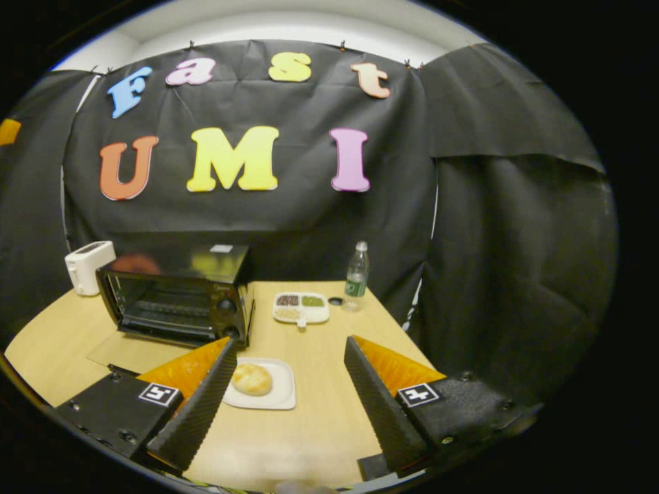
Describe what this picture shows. A two-jawed gripper faces a wooden table holding a black oven, a toaster, dishes of food and a bottle, with colourful letters spelling "Fast UMI" on a black cloth behind.
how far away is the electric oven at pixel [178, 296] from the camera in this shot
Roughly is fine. 0.49 metres
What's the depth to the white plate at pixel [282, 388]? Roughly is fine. 0.32 metres
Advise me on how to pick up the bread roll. Grip its sides gently without squashing it.
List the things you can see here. There is a toaster oven, a white toaster, a bread roll on a white plate, a divided white dish with food, a bottle, colourful letters on black cloth and two gripper jaws.
